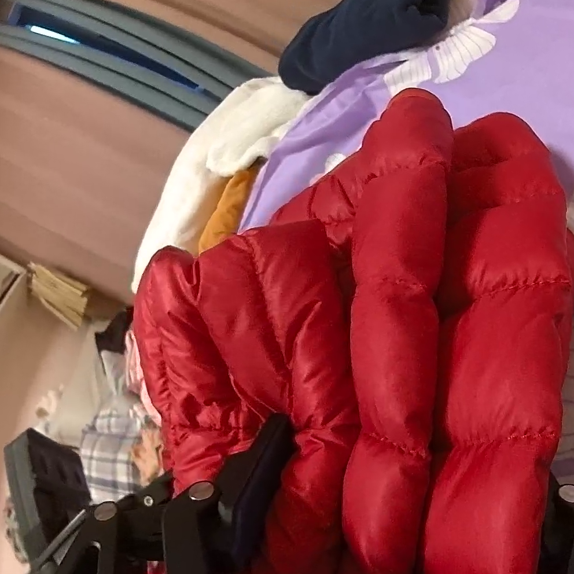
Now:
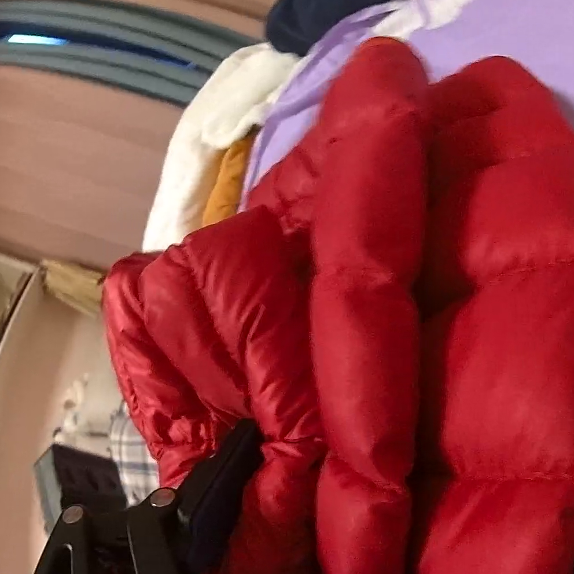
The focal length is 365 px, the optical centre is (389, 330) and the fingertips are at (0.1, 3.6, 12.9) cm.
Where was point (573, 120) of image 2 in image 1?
[563, 176]
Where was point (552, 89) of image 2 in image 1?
[549, 147]
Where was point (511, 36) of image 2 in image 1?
[515, 96]
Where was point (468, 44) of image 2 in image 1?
[476, 100]
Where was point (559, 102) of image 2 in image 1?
[554, 159]
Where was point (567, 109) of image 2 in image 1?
[560, 166]
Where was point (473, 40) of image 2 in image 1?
[480, 97]
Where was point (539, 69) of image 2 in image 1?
[538, 127]
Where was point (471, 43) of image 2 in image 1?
[479, 99]
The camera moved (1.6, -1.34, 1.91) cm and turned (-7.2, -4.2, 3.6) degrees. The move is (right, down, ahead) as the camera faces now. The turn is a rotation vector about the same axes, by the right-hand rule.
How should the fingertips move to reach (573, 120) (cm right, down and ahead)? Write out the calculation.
Match in image 1: (563, 176)
Lens distortion: too large to triangulate
Depth by eye ≈ 11.4 cm
Right of the camera ≈ 7.3 cm
Down from the camera ≈ -8.4 cm
Offset = (right, down, depth) − fingertips = (7.3, -8.4, 11.4) − (0.1, 3.6, 12.9) = (7.2, -12.0, -1.5) cm
Would the fingertips close on that exact spot? no
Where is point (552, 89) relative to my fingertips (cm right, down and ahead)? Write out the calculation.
Match in image 1: (549, 147)
Lens distortion: too large to triangulate
Depth by eye ≈ 12.5 cm
Right of the camera ≈ 7.4 cm
Down from the camera ≈ -10.9 cm
Offset = (right, down, depth) − fingertips = (7.4, -10.9, 12.5) − (0.1, 3.6, 12.9) = (7.3, -14.5, -0.4) cm
Would the fingertips close on that exact spot? no
